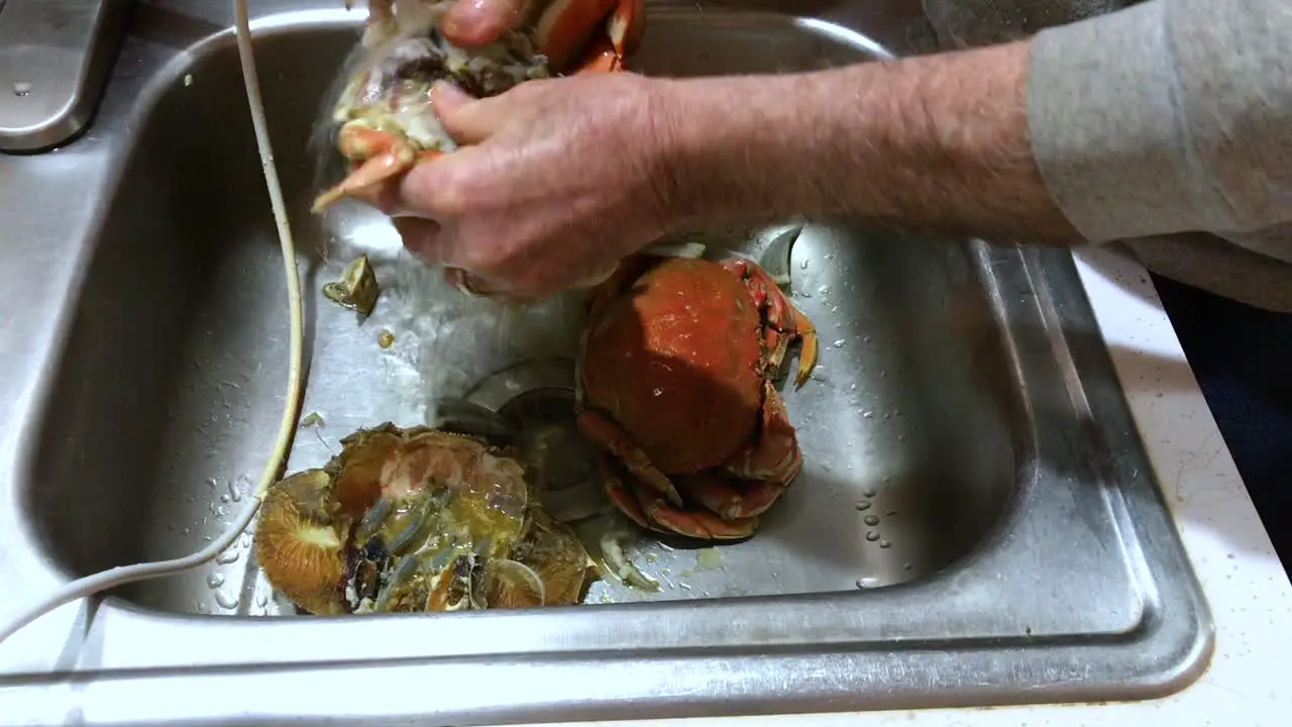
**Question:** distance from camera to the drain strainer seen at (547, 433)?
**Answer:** Somewhere near 74.1 centimeters.

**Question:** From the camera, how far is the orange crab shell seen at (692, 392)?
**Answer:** About 71.8 centimeters.

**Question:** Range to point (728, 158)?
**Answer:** Somewhere near 54.8 centimeters.

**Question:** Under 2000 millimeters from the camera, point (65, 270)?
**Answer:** Yes.

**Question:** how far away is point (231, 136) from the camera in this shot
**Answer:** Around 73.6 centimeters.

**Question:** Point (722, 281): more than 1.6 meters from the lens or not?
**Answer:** No.

